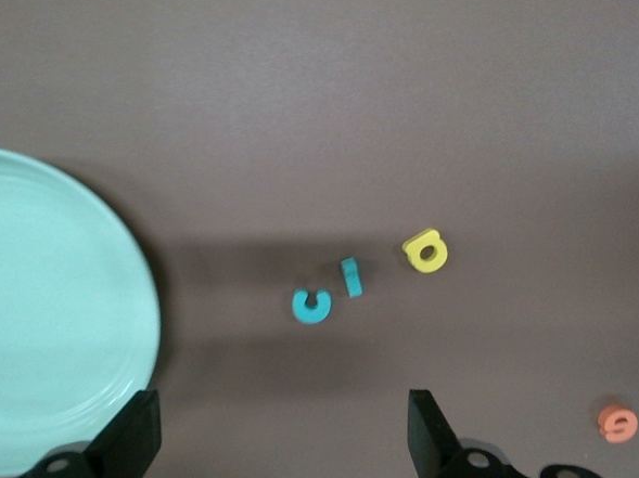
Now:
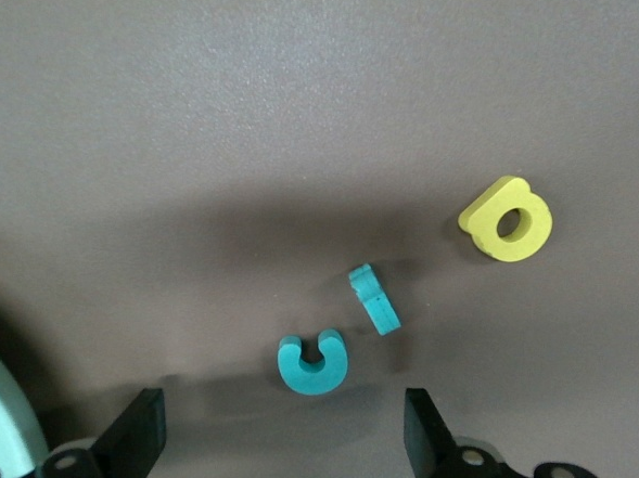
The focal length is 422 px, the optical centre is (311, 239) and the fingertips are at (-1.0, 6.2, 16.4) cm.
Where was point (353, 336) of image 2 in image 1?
[335, 294]
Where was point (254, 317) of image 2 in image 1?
[284, 274]
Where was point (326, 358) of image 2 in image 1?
[318, 304]
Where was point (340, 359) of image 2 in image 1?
[326, 305]
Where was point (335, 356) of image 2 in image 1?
[324, 303]
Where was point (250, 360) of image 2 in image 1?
[275, 299]
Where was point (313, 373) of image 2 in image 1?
[310, 311]
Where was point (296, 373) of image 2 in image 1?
[301, 309]
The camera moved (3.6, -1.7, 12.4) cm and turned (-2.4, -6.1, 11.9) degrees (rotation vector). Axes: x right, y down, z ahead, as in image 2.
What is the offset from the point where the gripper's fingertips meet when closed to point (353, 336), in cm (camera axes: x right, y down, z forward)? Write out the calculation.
Same point in image 1: (335, 294)
Lens distortion: small
Without the rotation = (335, 294) rotated by (2.4, 6.1, -11.9) degrees = (389, 266)
Parallax in y = 266 - 336 = -70 px
Pixels from centre = 266 - 239 = 27 px
Depth = (focal length * move down - pixels from centre * move ahead) / parallax = (422 * (-1.7) - 27 * 12.4) / (-70) = (-717.4 - 334.8) / (-70) = -1052.2 / (-70) = 15.0 cm
Right of the camera = (x - centre x) * depth / focal length = (353 - 311) * 15.0 / 422 = 1.5 cm
Down from the camera = (y - centre y) * depth / focal length = (336 - 239) * 15.0 / 422 = 3.4 cm
From the fingertips = (right, down, depth) - fingertips = (1.5, 3.4, 15.0) - (-1.0, 6.2, 16.4) = (2.5, -2.8, -1.4) cm
Between the fingers? no
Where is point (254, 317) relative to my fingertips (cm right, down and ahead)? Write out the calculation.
Same point in image 1: (284, 274)
Lens distortion: small
Without the rotation = (284, 274) rotated by (2.4, 6.1, -11.9) degrees = (335, 257)
Parallax in x = 335 - 254 = 81 px
Pixels from centre = 335 - 311 = 24 px
Depth = (focal length * move right - pixels from centre * move ahead) / parallax = (422 * 3.6 - 24 * 12.4) / 81 = (1519.2 - 297.6) / 81 = 1221.6 / 81 = 15.1 cm
Right of the camera = (x - centre x) * depth / focal length = (254 - 311) * 15.1 / 422 = -2.0 cm
Down from the camera = (y - centre y) * depth / focal length = (317 - 239) * 15.1 / 422 = 2.8 cm
From the fingertips = (right, down, depth) - fingertips = (-2.0, 2.8, 15.1) - (-1.0, 6.2, 16.4) = (-1.0, -3.4, -1.3) cm
Between the fingers? no
